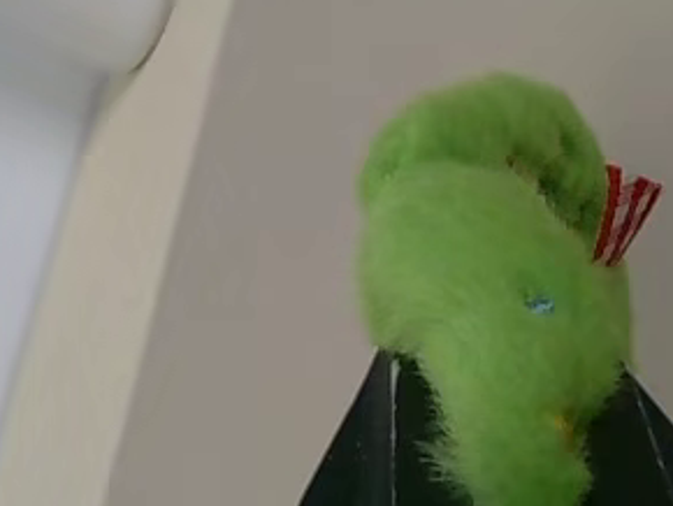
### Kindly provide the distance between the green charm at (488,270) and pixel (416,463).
0.6 in.

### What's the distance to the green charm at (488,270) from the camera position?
2.8 in.

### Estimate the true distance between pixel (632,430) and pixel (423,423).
0.6 in.

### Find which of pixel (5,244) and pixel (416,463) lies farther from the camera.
Pixel (5,244).

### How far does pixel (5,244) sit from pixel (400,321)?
23.0 in.

